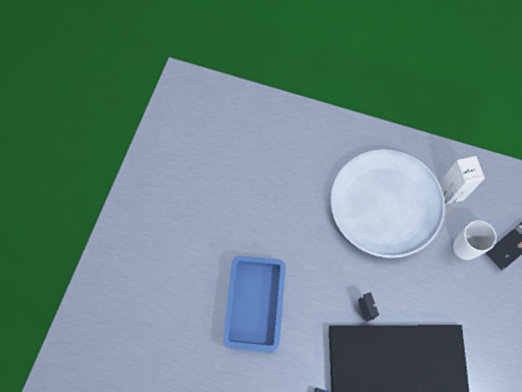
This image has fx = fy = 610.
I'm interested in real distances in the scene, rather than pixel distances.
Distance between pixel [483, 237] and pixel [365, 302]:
0.24 meters
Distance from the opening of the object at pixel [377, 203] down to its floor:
0.02 meters
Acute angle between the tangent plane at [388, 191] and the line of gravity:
90°
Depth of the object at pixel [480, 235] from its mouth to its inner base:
0.07 meters
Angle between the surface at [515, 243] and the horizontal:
0°
